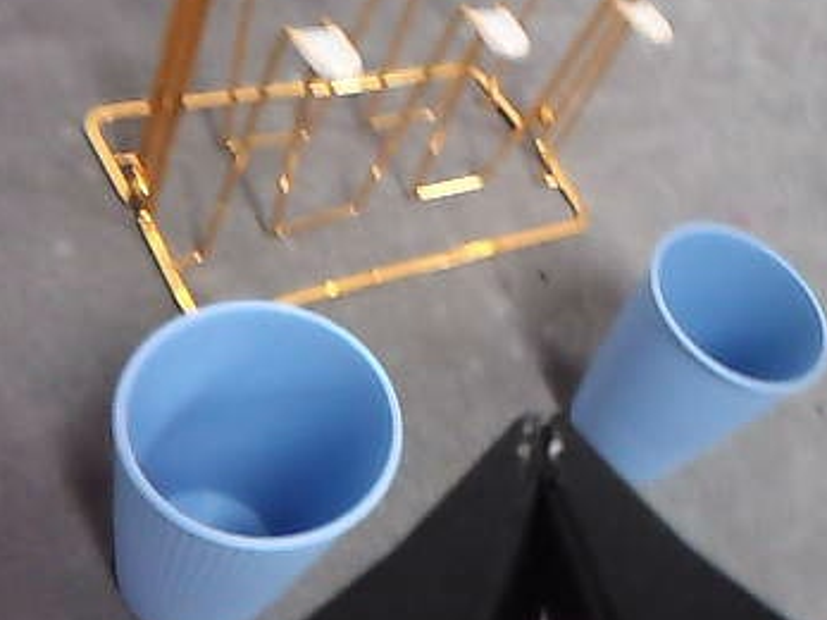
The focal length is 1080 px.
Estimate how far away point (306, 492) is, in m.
0.39
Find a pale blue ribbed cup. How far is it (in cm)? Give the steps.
Position in the image: (253, 411)
Edges: (254, 301), (260, 611)
Span in the image = √((260 − 254)² + (611 − 301)²) = 310 px
Physical span ≈ 10.3 cm
Distance from the camera = focal length × physical span ÷ span in the image = 1080 × 10.3 ÷ 310 = 35.9 cm
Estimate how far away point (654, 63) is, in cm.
72.8
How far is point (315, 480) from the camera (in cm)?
38.1
